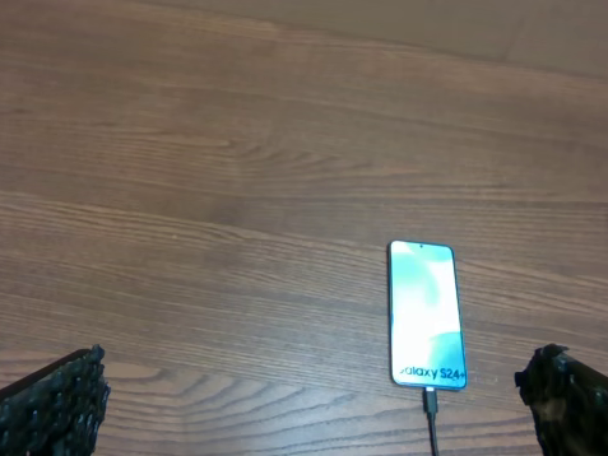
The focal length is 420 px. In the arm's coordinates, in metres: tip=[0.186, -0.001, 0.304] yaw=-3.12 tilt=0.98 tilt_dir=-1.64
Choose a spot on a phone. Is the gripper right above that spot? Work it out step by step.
Phone: at (427, 362)
Going straight down, the gripper lands at: (252, 438)
Offset right in the image ~ 0.169 m
Offset up in the image ~ 0.070 m
Image right, in the arm's axes = (cos(yaw), sin(yaw)) = (cos(-3.12), sin(-3.12)) = (-1.000, -0.022)
Image up, in the arm's axes = (-sin(yaw), cos(yaw)) = (0.022, -1.000)
Move = offset right * image right + offset up * image up = 0.169 * (-1.000, -0.022) + 0.070 * (0.022, -1.000) = (-0.167, -0.074) m
Target = tip + move = (0.186, -0.001) + (-0.167, -0.074) = (0.019, -0.075) m
Length of the move = sqrt((-0.167)**2 + (-0.074)**2) = 0.183 m
Lined up (within 0.02 m)? 0.183 >= 0.02, so no
